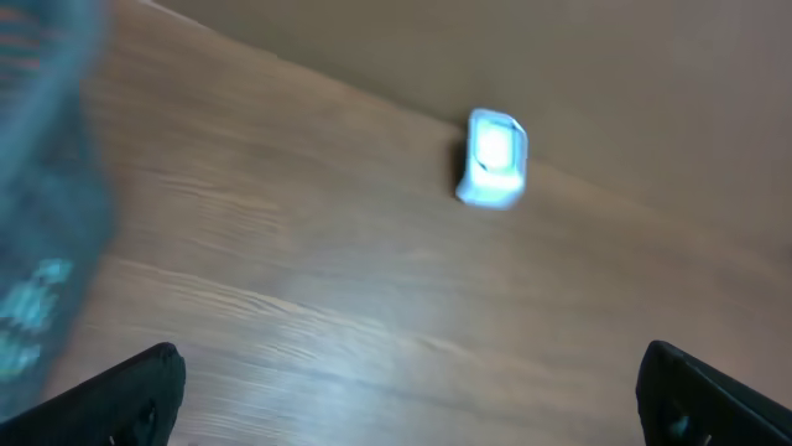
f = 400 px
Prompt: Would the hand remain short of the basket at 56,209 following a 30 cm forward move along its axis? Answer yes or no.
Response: no

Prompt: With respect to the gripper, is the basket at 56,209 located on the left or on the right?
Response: left

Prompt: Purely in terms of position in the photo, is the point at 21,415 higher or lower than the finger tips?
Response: lower

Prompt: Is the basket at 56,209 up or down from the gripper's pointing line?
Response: down

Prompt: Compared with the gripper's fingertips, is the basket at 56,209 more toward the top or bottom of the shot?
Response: top

